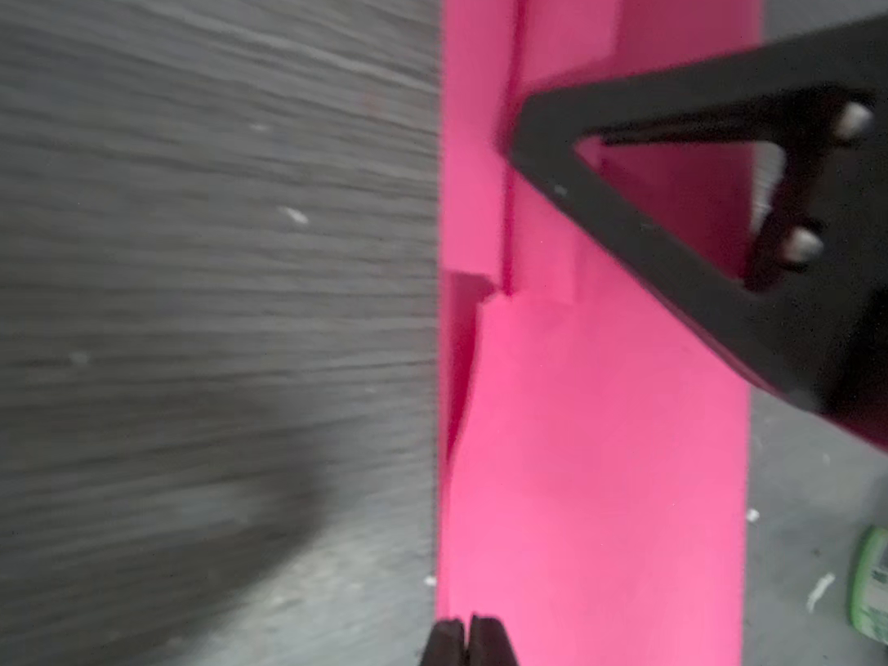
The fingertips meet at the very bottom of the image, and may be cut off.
**Question:** Is the pink paper seen at (593,410) on the gripper's right or left side?
**Answer:** Right, judging by the image.

**Question:** What is the depth gap between the gripper fingertips and the pink paper seen at (593,410), along the approach direction only?
**Answer:** 5.0 centimeters ahead.

